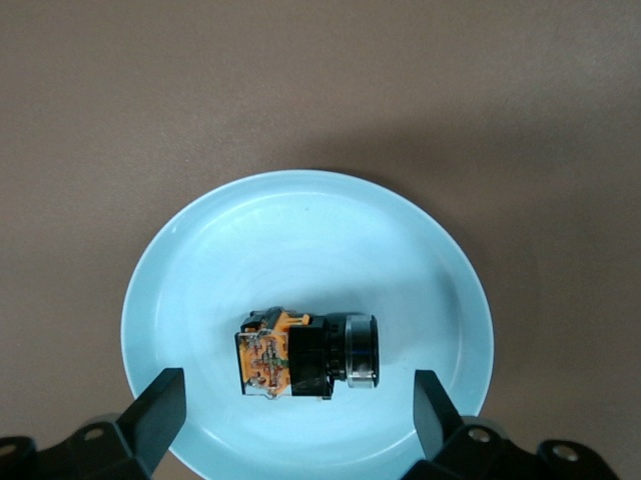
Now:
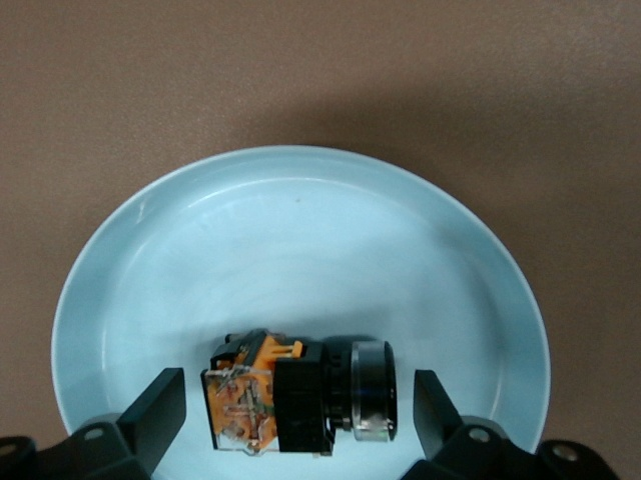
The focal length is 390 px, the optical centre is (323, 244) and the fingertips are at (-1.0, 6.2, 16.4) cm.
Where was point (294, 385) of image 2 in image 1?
[303, 345]
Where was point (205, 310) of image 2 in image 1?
[235, 292]
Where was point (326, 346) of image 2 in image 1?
[326, 319]
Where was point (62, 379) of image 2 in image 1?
[127, 340]
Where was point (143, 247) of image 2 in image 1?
[190, 243]
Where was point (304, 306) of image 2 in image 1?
[311, 289]
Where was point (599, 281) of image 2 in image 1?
[536, 273]
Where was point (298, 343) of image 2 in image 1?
[306, 316]
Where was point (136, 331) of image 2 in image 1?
[182, 308]
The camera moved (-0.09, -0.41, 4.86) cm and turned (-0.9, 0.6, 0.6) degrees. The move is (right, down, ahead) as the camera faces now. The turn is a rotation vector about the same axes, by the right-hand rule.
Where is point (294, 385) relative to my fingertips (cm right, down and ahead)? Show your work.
Match in image 1: (303, 345)
Lens distortion: small
Without the rotation = (303, 345) rotated by (0.9, -0.6, -0.6) degrees = (300, 339)
Disparity in y = 339 - 385 = -46 px
Pixels from centre = 339 - 244 = 95 px
Depth = (focal length × move down - pixels from centre × move ahead) / disparity = (390 × (-0.41) - 95 × 4.86) / (-46) = (-159.9 - 461.7) / (-46) = -621.6 / (-46) = 13.5 cm
Right of the camera = (x - centre x) × depth / focal length = (294 - 323) × 13.5 / 390 = -1.0 cm
Down from the camera = (y - centre y) × depth / focal length = (385 - 244) × 13.5 / 390 = 4.9 cm
From the fingertips = (right, down, depth) - fingertips = (-1.0, 4.9, 13.5) - (-1.0, 6.2, 16.4) = (0.0, -1.3, -2.9) cm
Between the fingers? maybe
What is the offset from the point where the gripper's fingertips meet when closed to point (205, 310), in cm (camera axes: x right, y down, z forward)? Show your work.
Match in image 1: (235, 292)
Lens distortion: small
Without the rotation = (235, 292) rotated by (0.9, -0.6, -0.6) degrees = (231, 287)
Disparity in x = 231 - 205 = 26 px
Pixels from centre = 231 - 323 = -92 px
Depth = (focal length × move right - pixels from centre × move ahead) / disparity = (390 × (-0.09) - (-92) × 4.86) / 26 = (-35.1 - (-447.12)) / 26 = 412.02 / 26 = 15.8 cm
Right of the camera = (x - centre x) × depth / focal length = (205 - 323) × 15.8 / 390 = -4.8 cm
Down from the camera = (y - centre y) × depth / focal length = (310 - 244) × 15.8 / 390 = 2.7 cm
From the fingertips = (right, down, depth) - fingertips = (-4.8, 2.7, 15.8) - (-1.0, 6.2, 16.4) = (-3.8, -3.5, -0.6) cm
Between the fingers? no
